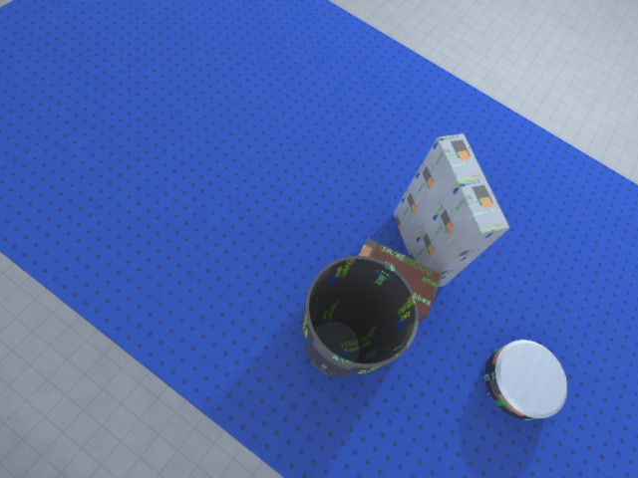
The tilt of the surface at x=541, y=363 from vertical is 90°.
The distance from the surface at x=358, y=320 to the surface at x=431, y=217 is 14.2 centimetres.
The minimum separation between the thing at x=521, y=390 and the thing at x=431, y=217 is 9.7 centimetres.
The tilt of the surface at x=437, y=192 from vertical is 0°.
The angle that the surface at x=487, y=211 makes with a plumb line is 90°.
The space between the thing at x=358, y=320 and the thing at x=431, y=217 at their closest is 8.7 centimetres.
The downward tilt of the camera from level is 63°.
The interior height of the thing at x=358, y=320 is 15.0 centimetres.
